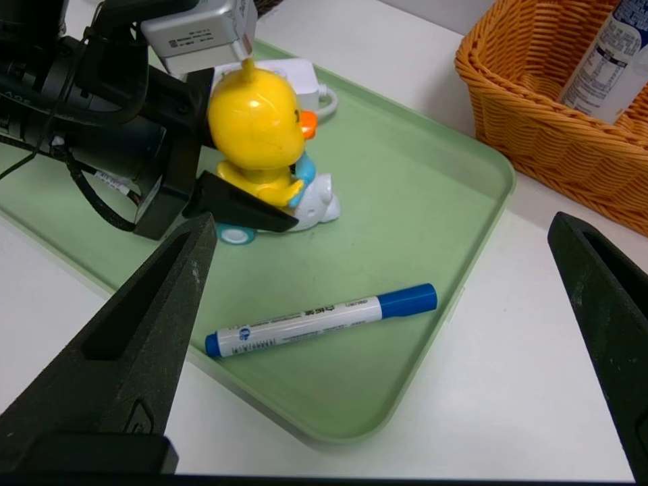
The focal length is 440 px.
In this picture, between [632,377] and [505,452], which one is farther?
[505,452]

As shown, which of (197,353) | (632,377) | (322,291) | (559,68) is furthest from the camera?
(559,68)

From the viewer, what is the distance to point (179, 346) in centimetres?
9.5

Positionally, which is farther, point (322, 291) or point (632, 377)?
point (322, 291)

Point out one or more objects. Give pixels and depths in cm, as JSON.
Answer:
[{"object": "yellow duck toy", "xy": [255, 128], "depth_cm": 23.3}, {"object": "white marker", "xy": [318, 318], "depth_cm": 26.5}]

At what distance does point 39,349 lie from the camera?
0.880ft

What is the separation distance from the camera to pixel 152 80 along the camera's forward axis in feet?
0.742

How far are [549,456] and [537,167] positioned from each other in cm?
21.7

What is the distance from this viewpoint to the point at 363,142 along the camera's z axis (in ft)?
1.222

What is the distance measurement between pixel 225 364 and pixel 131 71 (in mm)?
167

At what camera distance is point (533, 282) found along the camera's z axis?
0.999 ft

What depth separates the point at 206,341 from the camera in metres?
0.260

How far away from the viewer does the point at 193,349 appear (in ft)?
0.865

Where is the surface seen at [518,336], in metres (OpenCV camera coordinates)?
(0.128, 0.062, 0.282)

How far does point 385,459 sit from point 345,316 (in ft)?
0.271

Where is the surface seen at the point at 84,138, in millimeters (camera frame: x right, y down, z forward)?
(-120, -52, 225)

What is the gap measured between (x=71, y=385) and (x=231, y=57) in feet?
0.577

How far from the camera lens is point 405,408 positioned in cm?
25.5
